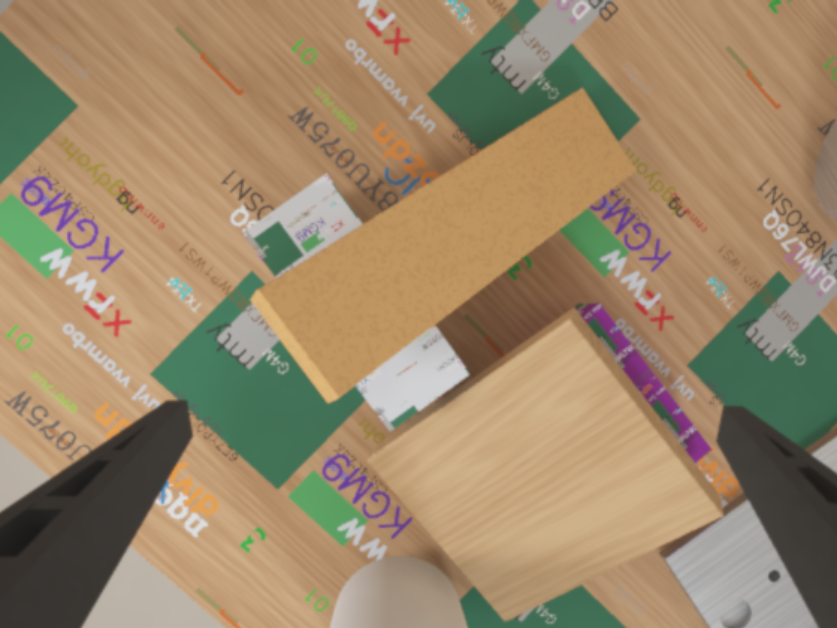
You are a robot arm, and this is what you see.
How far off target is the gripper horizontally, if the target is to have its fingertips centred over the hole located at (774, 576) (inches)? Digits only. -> 9.7
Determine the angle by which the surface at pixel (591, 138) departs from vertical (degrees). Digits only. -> 64
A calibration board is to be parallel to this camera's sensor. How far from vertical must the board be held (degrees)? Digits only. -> 88
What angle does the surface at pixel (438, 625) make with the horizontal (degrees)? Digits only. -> 89
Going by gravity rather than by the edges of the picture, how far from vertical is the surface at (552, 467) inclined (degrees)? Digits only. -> 63
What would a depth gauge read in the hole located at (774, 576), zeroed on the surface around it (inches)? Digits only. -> 0.3
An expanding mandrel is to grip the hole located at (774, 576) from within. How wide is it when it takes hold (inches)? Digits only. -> 0.3
